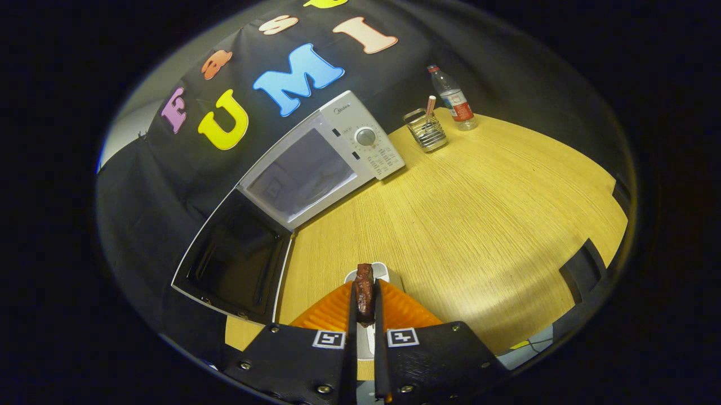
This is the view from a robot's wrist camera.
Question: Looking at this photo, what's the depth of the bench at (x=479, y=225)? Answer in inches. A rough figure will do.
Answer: 9

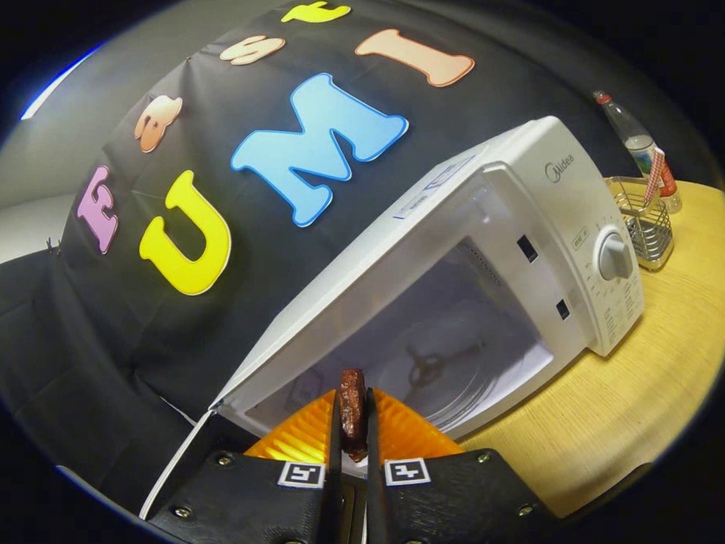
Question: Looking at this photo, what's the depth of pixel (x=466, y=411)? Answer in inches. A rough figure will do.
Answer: 9

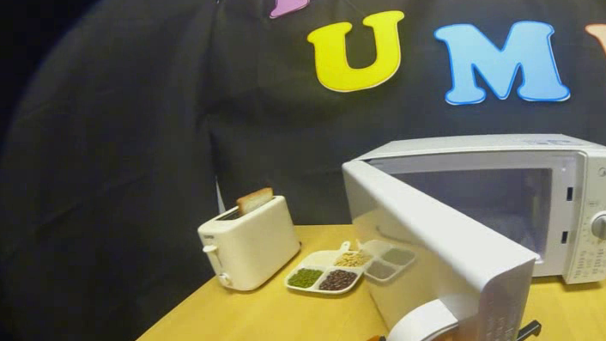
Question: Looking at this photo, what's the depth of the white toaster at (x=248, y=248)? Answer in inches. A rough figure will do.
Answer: 21

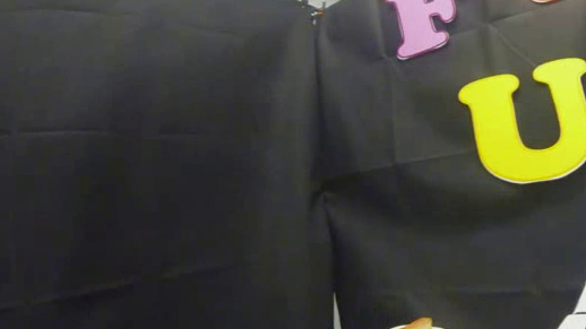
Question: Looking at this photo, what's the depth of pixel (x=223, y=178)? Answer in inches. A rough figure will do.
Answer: 34

